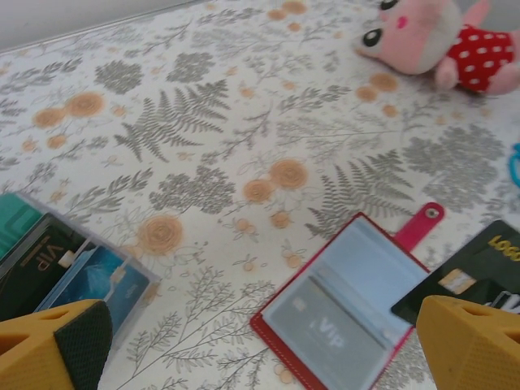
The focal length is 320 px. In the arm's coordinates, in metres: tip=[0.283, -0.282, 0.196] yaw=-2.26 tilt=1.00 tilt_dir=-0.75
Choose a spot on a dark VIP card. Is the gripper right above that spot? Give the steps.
Dark VIP card: at (481, 274)
Where the gripper would land: (241, 363)
Error right in the image ≈ 0.083 m
Error up in the image ≈ 0.017 m
Image right, in the arm's axes = (cos(yaw), sin(yaw)) = (cos(-2.26), sin(-2.26)) = (-0.636, -0.772)
Image up, in the arm's axes = (-sin(yaw), cos(yaw)) = (0.772, -0.636)
Move = error right × image right + error up × image up = 0.083 × (-0.636, -0.772) + 0.017 × (0.772, -0.636) = (-0.040, -0.075) m
Goal = tip + move = (0.283, -0.282) + (-0.040, -0.075) = (0.243, -0.357) m
Distance to move = √((-0.040)² + (-0.075)²) = 0.085 m
Lined up (within 0.02 m)? 0.085 ≥ 0.02, so no
